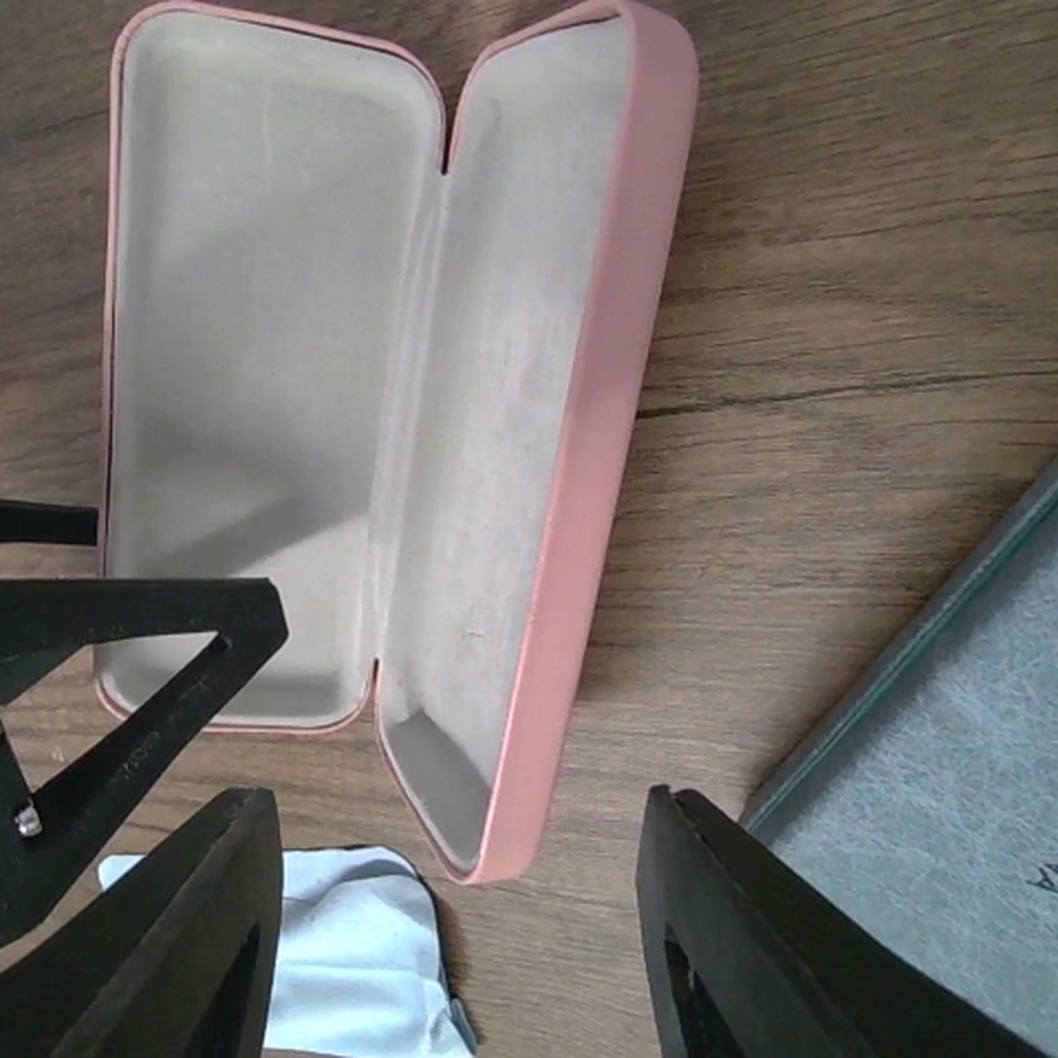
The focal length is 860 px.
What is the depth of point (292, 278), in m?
0.194
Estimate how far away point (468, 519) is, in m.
0.194
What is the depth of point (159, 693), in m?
0.176
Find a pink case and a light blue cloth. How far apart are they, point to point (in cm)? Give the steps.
Pink case: at (378, 347), depth: about 20.4 cm
Light blue cloth: at (358, 970), depth: about 25.3 cm
Offset across the image: about 17.4 cm
Depth offset = 25.3 - 20.4 = 4.9 cm
Straight-line distance = sqrt(offset across the image^2 + depth offset^2) = sqrt(17.4^2 + 4.9^2) = 18.1 cm
